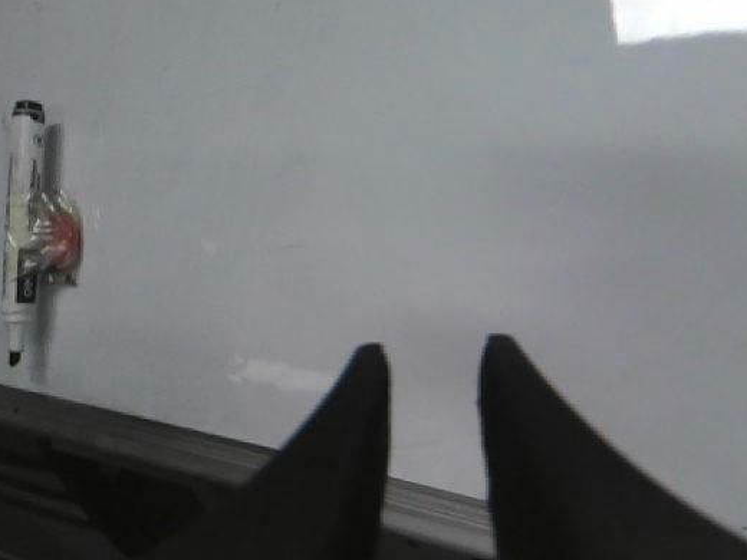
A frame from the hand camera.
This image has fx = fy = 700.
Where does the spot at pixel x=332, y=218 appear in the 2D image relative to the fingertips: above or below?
The spot at pixel x=332, y=218 appears above the fingertips in the 2D image.

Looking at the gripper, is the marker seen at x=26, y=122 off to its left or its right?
It's left for the marker seen at x=26, y=122.

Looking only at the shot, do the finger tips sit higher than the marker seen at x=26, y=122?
No.

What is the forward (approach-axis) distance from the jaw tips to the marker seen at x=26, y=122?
Estimated 277 mm.

